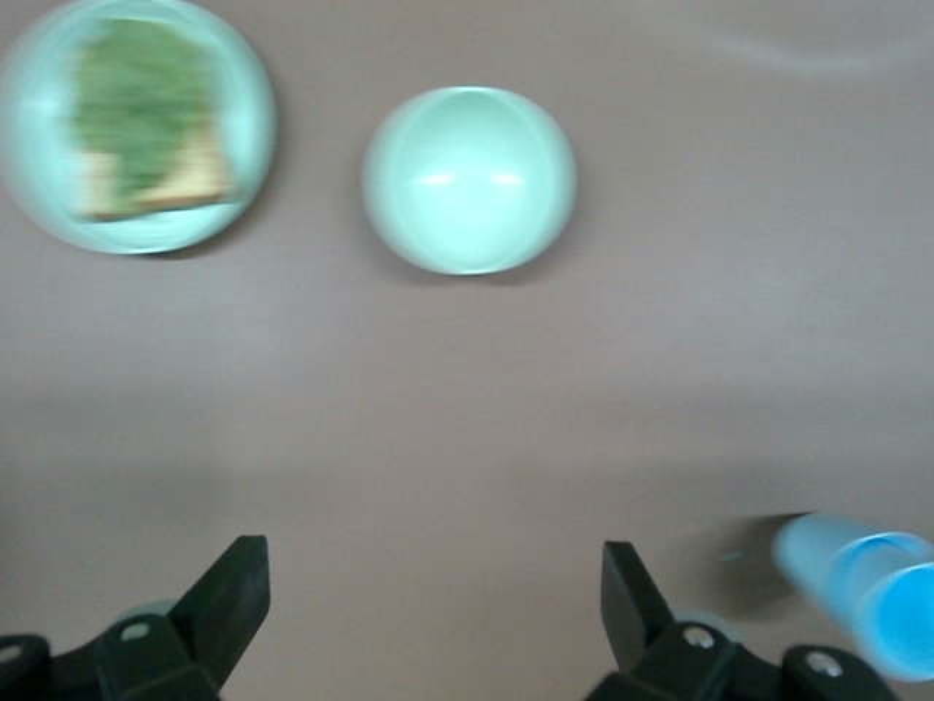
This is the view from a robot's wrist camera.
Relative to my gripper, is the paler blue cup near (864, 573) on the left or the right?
Right
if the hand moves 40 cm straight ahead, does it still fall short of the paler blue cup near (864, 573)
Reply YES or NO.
NO
